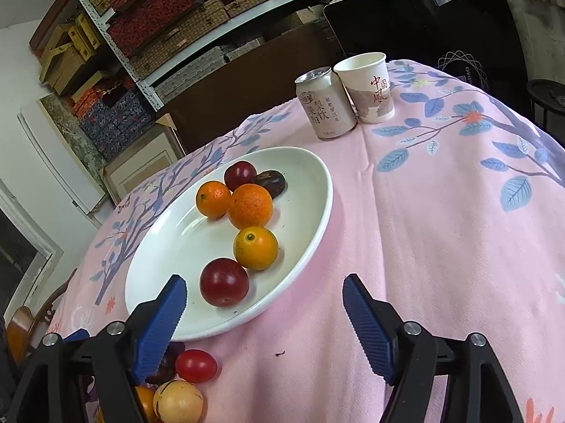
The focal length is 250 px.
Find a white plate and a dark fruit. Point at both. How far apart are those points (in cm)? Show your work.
White plate: at (183, 240), depth ~ 31.7 cm
Dark fruit: at (224, 279), depth ~ 18.2 cm
Offset in the image plane ~ 7.8 cm
Depth offset = 31.7 - 18.2 = 13.5 cm
Total distance = sqrt(offset in the image plane**2 + depth offset**2) = sqrt(7.8**2 + 13.5**2) = 15.6 cm
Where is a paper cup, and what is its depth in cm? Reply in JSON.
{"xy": [362, 75], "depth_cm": 25.1}
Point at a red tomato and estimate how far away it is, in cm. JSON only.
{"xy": [194, 365], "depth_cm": 15.2}
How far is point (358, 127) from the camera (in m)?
0.315
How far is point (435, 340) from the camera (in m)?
0.061
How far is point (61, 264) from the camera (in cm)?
102.4
